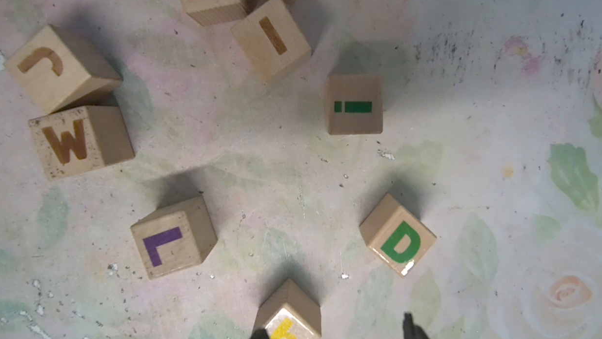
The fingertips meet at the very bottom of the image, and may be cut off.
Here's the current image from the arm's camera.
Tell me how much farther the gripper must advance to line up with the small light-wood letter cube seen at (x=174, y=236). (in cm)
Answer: 7.4
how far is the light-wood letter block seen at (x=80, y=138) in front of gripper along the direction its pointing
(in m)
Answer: 0.087
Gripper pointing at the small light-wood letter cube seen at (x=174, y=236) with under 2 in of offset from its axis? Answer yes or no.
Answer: No.
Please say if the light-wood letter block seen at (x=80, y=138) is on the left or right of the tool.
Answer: left
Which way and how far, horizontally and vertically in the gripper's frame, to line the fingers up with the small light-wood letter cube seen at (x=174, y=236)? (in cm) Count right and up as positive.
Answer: (-8.4, -2.9)
